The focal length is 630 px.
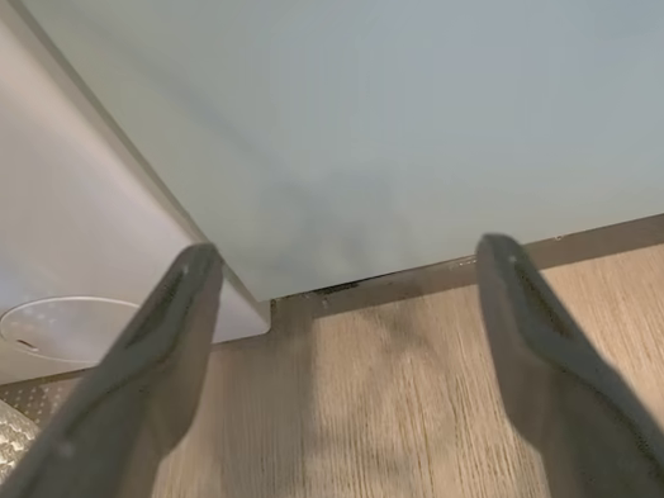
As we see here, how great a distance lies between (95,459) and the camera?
0.072m

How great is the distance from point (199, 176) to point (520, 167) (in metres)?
0.158

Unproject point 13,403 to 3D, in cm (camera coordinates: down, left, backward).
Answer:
(12.1, 25.2, -50.6)

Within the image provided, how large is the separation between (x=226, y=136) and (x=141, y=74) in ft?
0.155

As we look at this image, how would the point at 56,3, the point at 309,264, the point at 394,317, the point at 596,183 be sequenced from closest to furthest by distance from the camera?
the point at 56,3, the point at 596,183, the point at 309,264, the point at 394,317

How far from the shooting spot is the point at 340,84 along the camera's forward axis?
0.793 ft

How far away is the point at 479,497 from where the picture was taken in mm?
398

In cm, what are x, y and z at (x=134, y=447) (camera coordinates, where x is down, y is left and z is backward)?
(2.3, 2.3, -7.6)

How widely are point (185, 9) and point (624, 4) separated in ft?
0.532

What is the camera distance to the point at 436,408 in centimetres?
43.2

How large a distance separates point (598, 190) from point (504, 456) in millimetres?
182

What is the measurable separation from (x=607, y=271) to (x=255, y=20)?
0.344m

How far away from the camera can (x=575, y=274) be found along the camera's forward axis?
454 mm

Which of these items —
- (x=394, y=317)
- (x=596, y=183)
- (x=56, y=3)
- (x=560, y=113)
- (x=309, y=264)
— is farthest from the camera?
(x=394, y=317)

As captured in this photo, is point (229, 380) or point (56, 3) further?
point (229, 380)

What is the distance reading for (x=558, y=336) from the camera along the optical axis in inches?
3.42

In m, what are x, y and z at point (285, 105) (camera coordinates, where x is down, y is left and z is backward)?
(-0.059, 0.019, -0.250)

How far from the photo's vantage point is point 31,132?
0.815 feet

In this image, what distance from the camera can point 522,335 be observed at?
0.087m

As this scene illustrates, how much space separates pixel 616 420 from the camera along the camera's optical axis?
7.6 centimetres

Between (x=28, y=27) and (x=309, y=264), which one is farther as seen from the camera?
(x=309, y=264)

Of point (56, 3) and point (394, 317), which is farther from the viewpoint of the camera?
point (394, 317)

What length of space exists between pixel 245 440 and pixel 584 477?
404mm
